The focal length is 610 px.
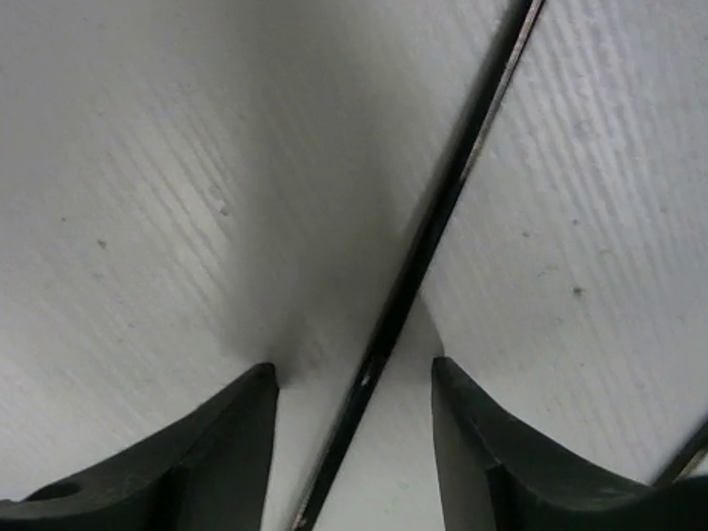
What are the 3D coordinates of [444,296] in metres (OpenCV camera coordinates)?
(0.021, 0.007, 0.141)

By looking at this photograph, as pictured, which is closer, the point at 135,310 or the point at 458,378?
the point at 458,378

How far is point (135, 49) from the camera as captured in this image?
116mm

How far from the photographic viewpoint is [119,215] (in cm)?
13.2

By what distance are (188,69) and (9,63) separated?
0.034m

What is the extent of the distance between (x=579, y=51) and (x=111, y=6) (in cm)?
8.7

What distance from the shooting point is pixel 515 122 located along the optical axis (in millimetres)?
122

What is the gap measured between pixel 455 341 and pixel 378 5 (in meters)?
0.077

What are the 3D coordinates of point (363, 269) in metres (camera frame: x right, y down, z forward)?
(0.002, 0.001, 0.138)

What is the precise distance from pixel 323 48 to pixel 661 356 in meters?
0.110

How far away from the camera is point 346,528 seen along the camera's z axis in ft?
0.590

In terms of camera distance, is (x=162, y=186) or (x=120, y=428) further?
(x=120, y=428)

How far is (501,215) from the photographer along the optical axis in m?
0.131

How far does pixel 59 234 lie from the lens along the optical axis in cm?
13.5

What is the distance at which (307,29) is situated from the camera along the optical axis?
11.4 centimetres

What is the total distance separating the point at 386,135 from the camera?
0.405 ft

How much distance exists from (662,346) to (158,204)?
0.124 metres

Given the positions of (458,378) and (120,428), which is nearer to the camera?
(458,378)

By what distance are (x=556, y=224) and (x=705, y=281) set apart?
0.040 meters

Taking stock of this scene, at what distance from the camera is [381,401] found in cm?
15.6

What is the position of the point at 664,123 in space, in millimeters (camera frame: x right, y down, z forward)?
(63, -29, 121)
